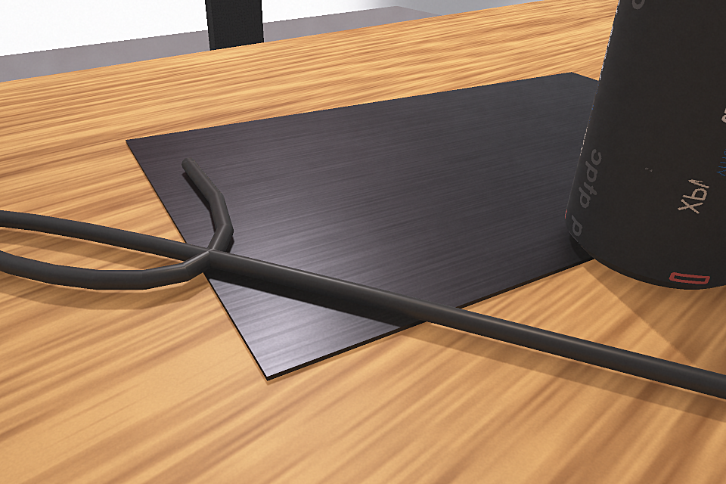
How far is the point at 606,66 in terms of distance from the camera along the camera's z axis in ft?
0.661

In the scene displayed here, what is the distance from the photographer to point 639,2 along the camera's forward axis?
0.591ft

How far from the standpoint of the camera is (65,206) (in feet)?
0.825

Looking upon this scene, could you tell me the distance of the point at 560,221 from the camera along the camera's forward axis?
251 mm

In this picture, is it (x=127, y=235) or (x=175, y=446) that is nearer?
(x=175, y=446)

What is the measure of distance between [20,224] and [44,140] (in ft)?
0.358

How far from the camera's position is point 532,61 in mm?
504

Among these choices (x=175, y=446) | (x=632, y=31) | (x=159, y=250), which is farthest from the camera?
(x=159, y=250)

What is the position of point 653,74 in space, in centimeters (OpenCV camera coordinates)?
(9.2, -5.3, 18.0)

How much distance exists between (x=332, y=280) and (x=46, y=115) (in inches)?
10.04

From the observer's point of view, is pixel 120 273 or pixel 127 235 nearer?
pixel 120 273

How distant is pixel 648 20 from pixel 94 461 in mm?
203

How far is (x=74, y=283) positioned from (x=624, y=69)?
20.0cm

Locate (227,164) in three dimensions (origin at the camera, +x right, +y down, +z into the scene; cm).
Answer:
(-7.0, -4.0, 29.1)

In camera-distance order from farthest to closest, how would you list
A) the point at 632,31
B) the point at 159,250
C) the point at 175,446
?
the point at 159,250, the point at 632,31, the point at 175,446

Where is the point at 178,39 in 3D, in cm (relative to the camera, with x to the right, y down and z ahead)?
(-147.9, -161.8, 453.2)

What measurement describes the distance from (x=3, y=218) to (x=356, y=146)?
0.567 ft

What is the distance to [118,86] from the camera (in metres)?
0.401

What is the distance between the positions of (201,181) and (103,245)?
0.053 metres

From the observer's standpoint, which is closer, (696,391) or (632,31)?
(696,391)

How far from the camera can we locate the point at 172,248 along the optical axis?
211mm

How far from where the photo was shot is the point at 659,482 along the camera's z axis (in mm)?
141

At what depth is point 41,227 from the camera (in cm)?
22.4
